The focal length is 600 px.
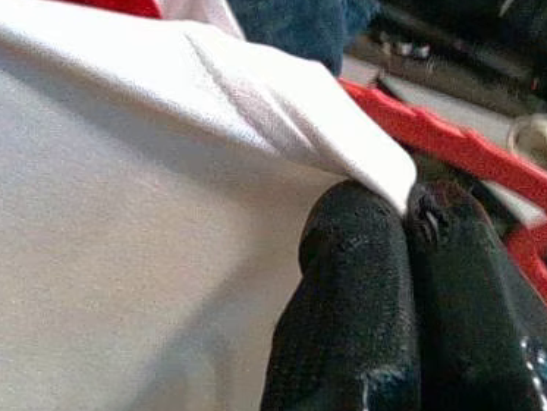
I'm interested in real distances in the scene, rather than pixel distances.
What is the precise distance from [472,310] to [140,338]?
0.221 feet

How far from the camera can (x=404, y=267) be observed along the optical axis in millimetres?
70

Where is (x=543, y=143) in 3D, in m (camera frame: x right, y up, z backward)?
(0.360, 0.082, -0.757)

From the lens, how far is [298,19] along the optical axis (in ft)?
1.787

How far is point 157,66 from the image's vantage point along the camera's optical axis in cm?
8.6

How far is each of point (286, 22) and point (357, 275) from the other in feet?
1.661

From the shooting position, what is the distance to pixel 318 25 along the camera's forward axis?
54.5 centimetres

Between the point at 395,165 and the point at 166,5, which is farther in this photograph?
the point at 166,5

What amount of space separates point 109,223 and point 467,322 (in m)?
0.063

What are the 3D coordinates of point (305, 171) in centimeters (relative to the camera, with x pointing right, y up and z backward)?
(0.5, 0.5, -9.0)

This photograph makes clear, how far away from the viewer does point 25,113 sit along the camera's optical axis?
0.093 meters

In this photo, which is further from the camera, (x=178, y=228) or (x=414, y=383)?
(x=178, y=228)

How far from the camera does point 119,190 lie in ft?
0.328

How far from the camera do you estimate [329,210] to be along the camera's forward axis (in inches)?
3.10

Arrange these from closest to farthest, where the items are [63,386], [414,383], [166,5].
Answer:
[414,383]
[63,386]
[166,5]

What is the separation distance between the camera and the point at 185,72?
0.087 meters

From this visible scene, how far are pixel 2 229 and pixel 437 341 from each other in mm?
73

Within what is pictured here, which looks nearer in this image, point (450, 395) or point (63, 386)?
point (450, 395)

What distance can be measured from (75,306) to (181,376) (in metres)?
0.022

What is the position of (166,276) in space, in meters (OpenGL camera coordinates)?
(-0.018, -0.012, -0.108)

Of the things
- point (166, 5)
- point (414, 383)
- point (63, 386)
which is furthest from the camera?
point (166, 5)

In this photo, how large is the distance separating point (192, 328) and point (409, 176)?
48 mm

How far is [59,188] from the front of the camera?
0.326 feet
